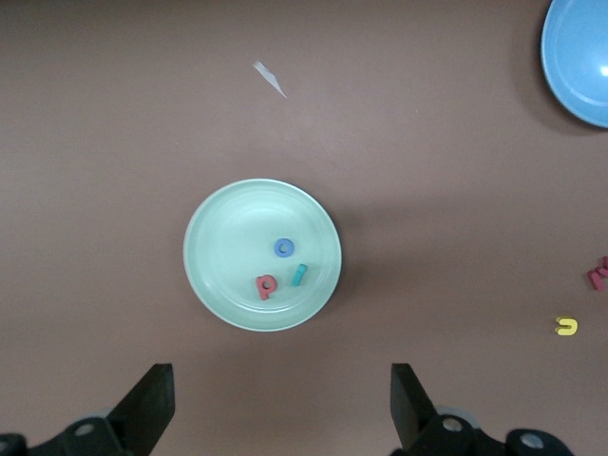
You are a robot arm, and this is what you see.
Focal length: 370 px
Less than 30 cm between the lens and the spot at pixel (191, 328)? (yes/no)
No
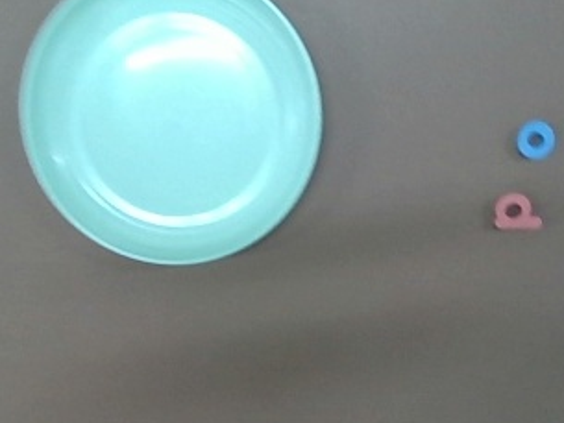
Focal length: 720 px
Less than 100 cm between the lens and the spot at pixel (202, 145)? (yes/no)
Yes
